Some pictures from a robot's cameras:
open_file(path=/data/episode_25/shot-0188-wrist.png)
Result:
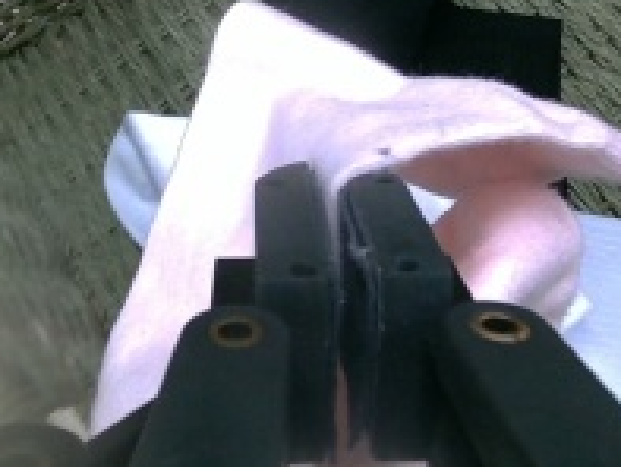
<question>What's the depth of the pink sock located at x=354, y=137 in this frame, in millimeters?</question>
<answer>117</answer>
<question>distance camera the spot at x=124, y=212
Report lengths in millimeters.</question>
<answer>249</answer>
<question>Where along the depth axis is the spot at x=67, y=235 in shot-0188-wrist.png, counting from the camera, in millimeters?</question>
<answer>267</answer>
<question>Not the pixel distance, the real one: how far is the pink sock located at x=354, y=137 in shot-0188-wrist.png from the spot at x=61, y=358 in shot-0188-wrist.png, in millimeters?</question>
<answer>126</answer>
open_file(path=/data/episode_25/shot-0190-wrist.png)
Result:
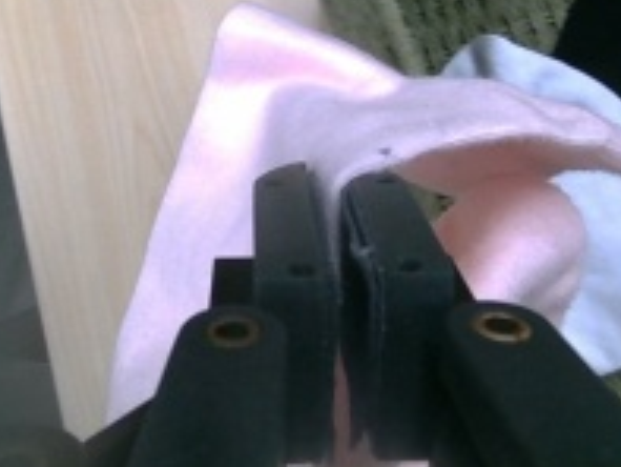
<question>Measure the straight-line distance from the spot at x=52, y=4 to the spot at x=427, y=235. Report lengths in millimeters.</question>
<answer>343</answer>
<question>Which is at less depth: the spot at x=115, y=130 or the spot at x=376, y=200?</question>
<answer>spot at x=376, y=200</answer>
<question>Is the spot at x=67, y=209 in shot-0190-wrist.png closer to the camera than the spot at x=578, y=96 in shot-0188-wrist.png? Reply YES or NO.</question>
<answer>NO</answer>
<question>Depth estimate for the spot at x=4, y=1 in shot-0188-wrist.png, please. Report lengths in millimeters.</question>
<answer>242</answer>
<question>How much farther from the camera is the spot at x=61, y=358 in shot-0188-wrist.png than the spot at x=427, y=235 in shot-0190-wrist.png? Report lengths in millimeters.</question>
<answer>114</answer>
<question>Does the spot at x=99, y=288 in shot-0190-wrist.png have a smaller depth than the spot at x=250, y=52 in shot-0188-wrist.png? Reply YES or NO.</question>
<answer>NO</answer>
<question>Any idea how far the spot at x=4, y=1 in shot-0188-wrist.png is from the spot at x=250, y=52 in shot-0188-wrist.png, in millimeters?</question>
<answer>139</answer>
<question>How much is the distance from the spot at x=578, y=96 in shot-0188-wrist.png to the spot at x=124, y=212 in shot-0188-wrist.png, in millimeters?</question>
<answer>177</answer>
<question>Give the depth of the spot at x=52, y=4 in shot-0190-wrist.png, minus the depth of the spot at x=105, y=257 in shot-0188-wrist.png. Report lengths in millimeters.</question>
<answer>98</answer>
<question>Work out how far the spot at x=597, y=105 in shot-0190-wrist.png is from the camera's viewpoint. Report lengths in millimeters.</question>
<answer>300</answer>
